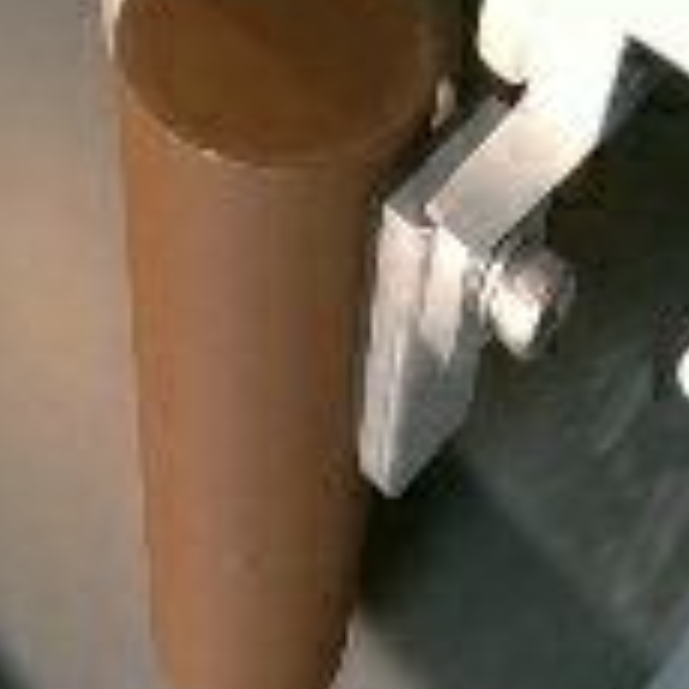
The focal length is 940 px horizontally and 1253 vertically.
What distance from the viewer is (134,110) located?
12.1 centimetres

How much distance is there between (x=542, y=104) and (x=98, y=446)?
7.88 inches

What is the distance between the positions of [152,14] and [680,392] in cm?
12.9

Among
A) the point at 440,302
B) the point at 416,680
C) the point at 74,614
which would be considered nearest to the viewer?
the point at 440,302

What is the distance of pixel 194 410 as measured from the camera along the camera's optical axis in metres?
0.137

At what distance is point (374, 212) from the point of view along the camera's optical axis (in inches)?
4.85

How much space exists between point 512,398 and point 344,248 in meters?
0.105

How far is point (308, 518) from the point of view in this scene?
0.485 feet

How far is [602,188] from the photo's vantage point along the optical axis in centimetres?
21.0

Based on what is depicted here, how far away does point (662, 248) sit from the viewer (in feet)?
0.671

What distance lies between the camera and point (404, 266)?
0.393 feet

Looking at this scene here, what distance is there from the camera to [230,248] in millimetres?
120

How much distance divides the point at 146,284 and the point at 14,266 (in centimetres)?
17.9

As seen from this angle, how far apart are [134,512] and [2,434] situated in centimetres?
5.7

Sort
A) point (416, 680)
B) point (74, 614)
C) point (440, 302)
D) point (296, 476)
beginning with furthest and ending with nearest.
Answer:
point (74, 614)
point (416, 680)
point (296, 476)
point (440, 302)

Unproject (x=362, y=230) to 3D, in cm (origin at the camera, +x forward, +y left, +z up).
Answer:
(12.4, -0.2, 1.1)

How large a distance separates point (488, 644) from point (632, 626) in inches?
1.27

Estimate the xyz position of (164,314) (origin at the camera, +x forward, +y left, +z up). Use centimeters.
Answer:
(13.2, 2.6, 0.3)

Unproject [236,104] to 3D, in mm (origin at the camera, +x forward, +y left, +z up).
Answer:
(120, 14, 22)

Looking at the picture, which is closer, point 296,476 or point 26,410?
point 296,476

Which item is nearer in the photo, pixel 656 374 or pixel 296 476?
pixel 296 476

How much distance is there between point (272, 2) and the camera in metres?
0.132
